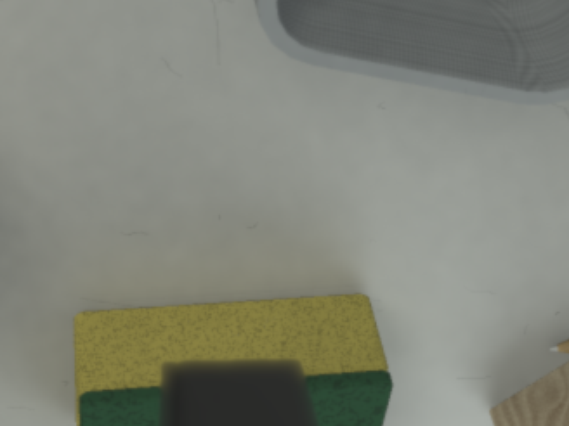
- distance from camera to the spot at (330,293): 46 cm
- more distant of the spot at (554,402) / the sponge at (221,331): the spot at (554,402)
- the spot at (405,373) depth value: 50 cm
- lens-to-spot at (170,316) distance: 44 cm
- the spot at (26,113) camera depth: 37 cm
